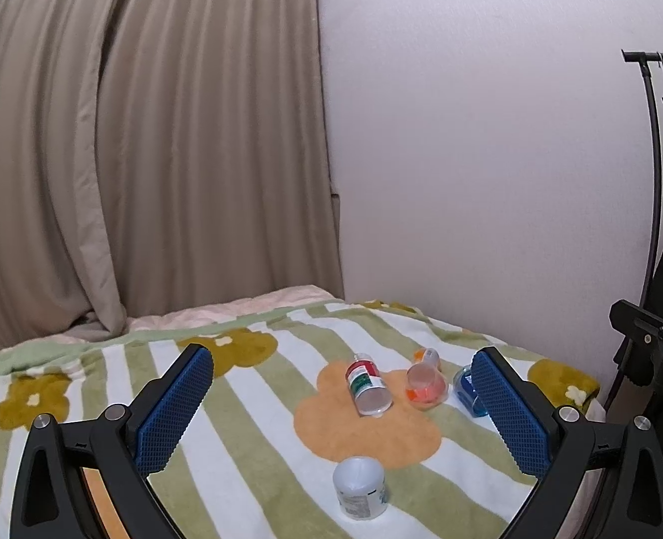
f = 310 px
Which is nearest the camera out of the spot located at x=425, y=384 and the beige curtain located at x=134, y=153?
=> spot located at x=425, y=384
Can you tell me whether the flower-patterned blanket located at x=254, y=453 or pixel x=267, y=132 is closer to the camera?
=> flower-patterned blanket located at x=254, y=453
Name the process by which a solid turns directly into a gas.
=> Sublimation
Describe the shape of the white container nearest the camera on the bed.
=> It is a short, rounded cylinder.
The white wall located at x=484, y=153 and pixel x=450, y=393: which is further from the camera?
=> white wall located at x=484, y=153
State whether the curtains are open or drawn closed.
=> Drawn closed
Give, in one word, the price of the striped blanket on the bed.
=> Unknown; the photo doesn't show its price.
